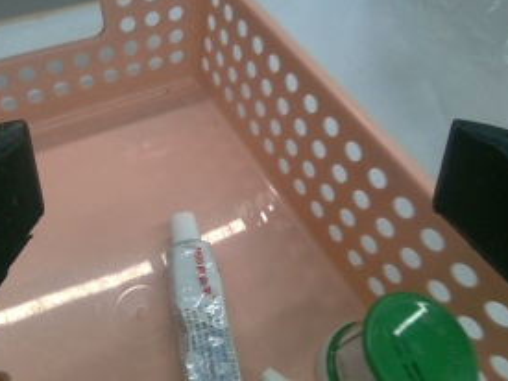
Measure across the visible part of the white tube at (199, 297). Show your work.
True size: about 2.1 cm
Edges: (174, 301), (221, 294)
Size in the image = sqrt((221 - 174)^2 + (301 - 294)^2) = 48 px
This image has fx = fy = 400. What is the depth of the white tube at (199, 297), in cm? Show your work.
Depth = focal length * true size / size in the image = 400 * 2.1 / 48 = 17.5 cm
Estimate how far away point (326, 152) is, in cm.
18.3
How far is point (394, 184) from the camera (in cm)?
15.4
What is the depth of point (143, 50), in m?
0.24
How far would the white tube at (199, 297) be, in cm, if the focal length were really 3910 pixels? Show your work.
Depth = focal length * true size / size in the image = 3910 * 2.1 / 48 = 171.1 cm
